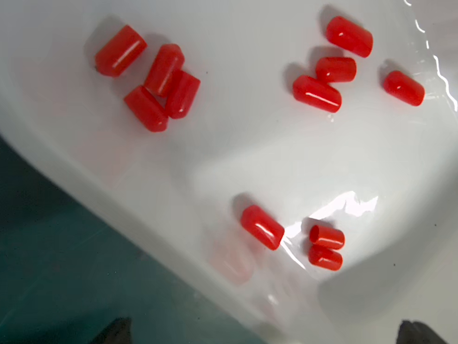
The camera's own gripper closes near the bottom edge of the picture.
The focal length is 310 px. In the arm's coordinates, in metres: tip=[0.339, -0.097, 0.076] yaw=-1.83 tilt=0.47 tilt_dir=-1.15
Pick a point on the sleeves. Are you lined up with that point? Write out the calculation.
Sleeves: pixel (161, 82)
Going straight down, the gripper lands at: (223, 251)
Gap right in the picture ≈ -0.025 m
Gap up in the picture ≈ 0.074 m
Picture right, in the arm's axes = (cos(yaw), sin(yaw)) = (cos(-1.83), sin(-1.83)) = (-0.256, -0.967)
Picture up, in the arm's axes = (-sin(yaw), cos(yaw)) = (0.967, -0.256)
Move = gap right × picture right + gap up × picture up = -0.025 × (-0.256, -0.967) + 0.074 × (0.967, -0.256) = (0.078, 0.005) m
Goal = tip + move = (0.339, -0.097) + (0.078, 0.005) = (0.417, -0.092) m
Length of the move = √(0.078² + 0.005²) = 0.078 m
Lined up (within 0.02 m)? 0.078 ≥ 0.02, so no
